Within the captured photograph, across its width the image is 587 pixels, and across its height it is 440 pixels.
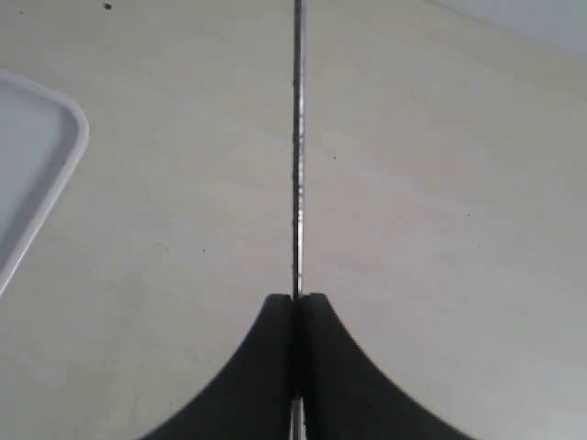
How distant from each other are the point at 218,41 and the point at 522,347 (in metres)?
0.301

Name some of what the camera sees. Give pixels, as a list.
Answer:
- metal skewer [298,137]

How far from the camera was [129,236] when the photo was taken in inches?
11.29

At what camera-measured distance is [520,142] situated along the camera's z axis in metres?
0.350

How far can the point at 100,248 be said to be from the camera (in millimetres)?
282

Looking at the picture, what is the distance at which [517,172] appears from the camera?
0.342 meters

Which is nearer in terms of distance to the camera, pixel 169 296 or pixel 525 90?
pixel 169 296

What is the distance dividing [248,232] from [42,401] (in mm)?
150

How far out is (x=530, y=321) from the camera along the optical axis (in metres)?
0.311

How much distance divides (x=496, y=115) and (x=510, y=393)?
0.200 metres

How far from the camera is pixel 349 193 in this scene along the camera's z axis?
1.041ft

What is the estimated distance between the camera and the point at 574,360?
1.011ft

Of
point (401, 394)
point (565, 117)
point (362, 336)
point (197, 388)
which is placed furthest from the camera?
point (565, 117)

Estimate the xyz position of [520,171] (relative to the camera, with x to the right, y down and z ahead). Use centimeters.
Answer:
(17.2, -2.2, 34.3)

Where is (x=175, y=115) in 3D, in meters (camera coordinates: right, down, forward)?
(-0.081, -0.059, 0.313)

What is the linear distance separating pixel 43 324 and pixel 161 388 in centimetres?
7.8

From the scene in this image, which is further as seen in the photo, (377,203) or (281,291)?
(377,203)

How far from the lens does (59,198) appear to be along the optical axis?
0.286 m
